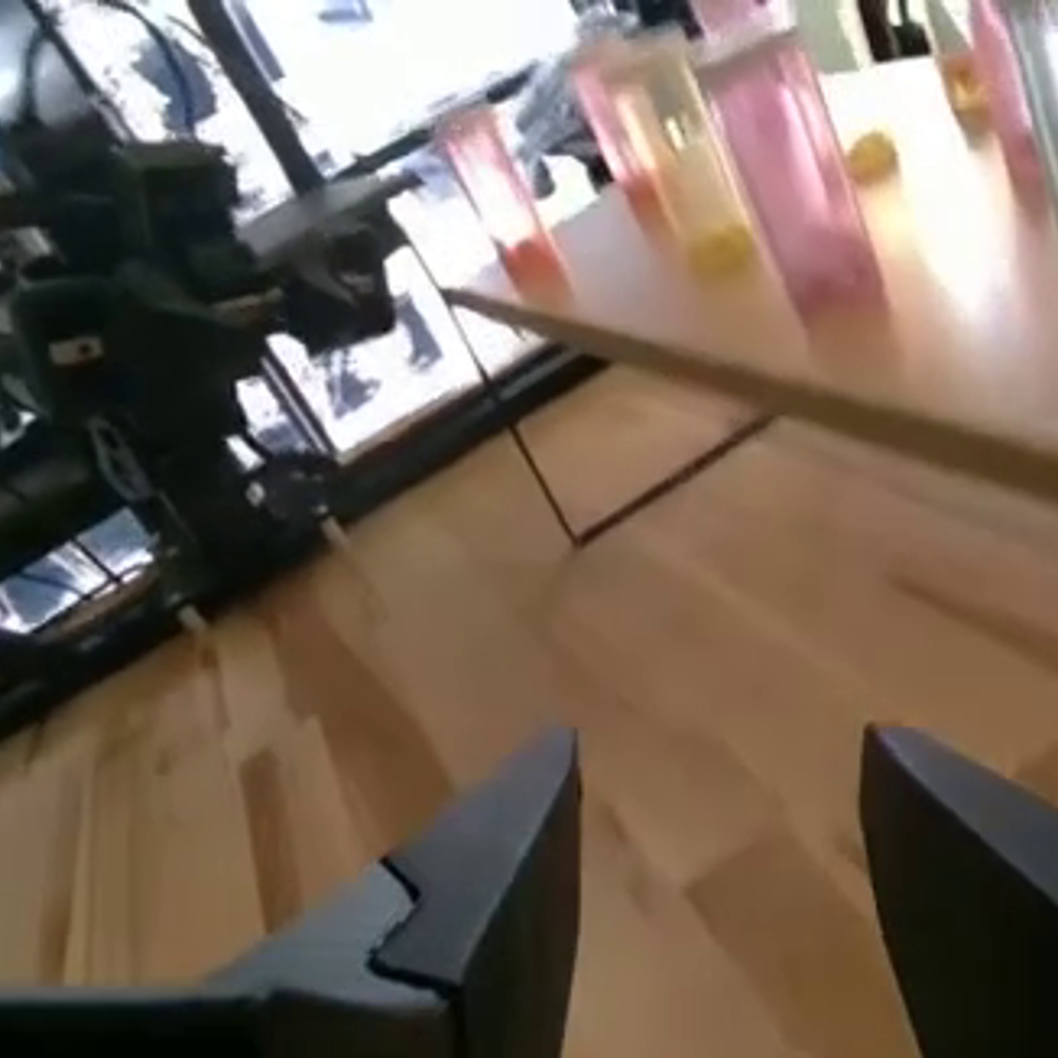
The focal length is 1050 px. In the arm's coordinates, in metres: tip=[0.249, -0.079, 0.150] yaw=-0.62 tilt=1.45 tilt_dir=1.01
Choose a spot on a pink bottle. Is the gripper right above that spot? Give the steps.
Pink bottle: at (757, 76)
Spot straight below the gripper: below the image
Gap right in the image ≈ 0.037 m
Gap up in the image ≈ 0.169 m
Image right, in the arm's axes = (cos(yaw), sin(yaw)) = (cos(-0.62), sin(-0.62)) = (0.814, -0.581)
Image up, in the arm's axes = (-sin(yaw), cos(yaw)) = (0.581, 0.814)
Move = gap right × image right + gap up × image up = 0.037 × (0.814, -0.581) + 0.169 × (0.581, 0.814) = (0.128, 0.116) m
New position = tip + move = (0.249, -0.079) + (0.128, 0.116) = (0.377, 0.037) m
Length of the move = √(0.128² + 0.116²) = 0.173 m
Lined up (within 0.02 m)? 0.173 ≥ 0.02, so no
